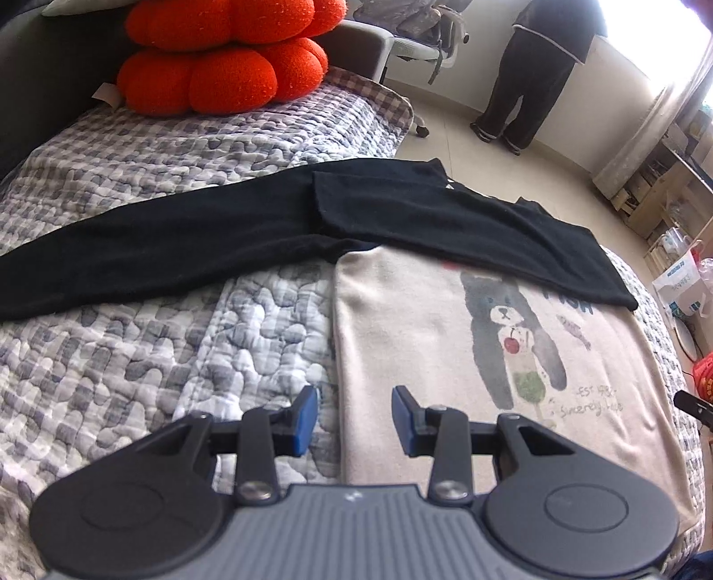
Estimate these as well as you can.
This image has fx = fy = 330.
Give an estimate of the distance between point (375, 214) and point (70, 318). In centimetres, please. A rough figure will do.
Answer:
Approximately 27 centimetres.
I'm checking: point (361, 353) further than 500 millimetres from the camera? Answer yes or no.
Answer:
No.
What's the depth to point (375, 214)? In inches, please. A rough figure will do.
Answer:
Approximately 11 inches.
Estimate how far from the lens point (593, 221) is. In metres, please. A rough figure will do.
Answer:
Approximately 1.52 metres.
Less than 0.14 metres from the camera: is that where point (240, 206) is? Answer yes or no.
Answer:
No.
